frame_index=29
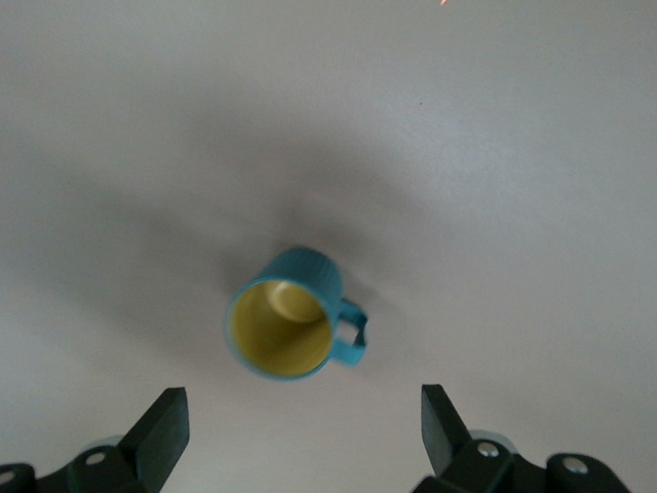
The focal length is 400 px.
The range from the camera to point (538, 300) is 358mm.
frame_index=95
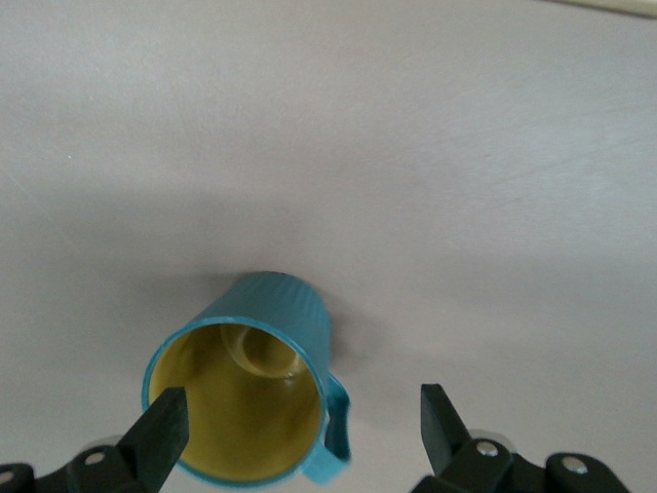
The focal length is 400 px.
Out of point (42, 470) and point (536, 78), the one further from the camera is point (42, 470).
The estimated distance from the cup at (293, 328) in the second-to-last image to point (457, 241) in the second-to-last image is 170mm.
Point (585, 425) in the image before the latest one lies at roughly 382mm from the camera.
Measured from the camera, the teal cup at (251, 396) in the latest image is 238mm away.
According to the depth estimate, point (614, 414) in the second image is 262mm from the camera.
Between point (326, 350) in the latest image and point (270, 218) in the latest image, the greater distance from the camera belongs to point (270, 218) in the latest image.
